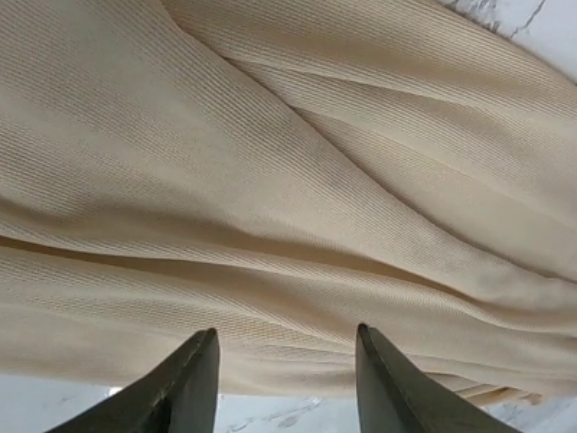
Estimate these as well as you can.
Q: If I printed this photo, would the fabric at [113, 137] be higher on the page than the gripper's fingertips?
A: Yes.
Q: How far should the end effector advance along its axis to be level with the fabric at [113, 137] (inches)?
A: 2.1 in from the fingertips.
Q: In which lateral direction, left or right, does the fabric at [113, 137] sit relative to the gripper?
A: Confirmed: left.
